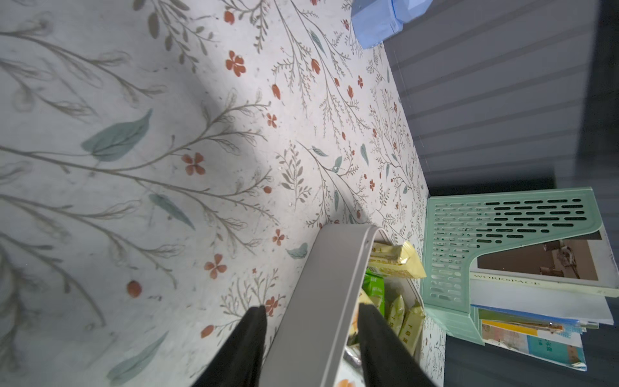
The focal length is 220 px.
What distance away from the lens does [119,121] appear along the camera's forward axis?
0.356 feet

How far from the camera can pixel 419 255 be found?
493 millimetres

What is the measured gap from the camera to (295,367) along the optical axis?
151 mm

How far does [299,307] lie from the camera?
178 millimetres

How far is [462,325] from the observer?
1.594 ft

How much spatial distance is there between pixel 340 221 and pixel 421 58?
1.219 feet

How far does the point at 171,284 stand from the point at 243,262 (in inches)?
1.81

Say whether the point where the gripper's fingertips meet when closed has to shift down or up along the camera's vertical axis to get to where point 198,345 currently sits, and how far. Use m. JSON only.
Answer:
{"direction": "down", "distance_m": 0.035}

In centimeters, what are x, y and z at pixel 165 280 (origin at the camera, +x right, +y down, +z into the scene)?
(-7.9, 4.5, 11.9)

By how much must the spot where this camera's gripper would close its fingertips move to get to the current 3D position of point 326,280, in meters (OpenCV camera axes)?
(0.015, 0.017, 0.085)

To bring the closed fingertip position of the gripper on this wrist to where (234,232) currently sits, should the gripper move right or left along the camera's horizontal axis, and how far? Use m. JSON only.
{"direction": "left", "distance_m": 0.052}

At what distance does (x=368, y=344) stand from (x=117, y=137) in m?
0.14

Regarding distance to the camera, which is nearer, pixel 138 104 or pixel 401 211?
pixel 138 104

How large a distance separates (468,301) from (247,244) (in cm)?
47.0

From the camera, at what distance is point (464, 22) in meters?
0.36

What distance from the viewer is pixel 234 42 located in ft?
0.53

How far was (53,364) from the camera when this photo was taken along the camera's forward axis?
0.09 meters

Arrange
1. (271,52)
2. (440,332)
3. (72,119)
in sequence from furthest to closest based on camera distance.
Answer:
(440,332)
(271,52)
(72,119)

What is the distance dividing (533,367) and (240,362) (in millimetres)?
861

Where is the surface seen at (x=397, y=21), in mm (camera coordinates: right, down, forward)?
(118, -215, 289)

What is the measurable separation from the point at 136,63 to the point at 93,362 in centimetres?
13.7

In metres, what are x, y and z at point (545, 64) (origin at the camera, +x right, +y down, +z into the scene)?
(0.394, -0.200, 0.359)

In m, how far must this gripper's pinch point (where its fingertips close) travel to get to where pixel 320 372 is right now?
0.08

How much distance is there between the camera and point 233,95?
158 mm

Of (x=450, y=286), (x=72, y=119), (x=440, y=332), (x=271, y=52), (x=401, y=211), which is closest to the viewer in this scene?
(x=72, y=119)

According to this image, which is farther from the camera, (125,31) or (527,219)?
(527,219)

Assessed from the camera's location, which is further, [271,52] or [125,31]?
[271,52]
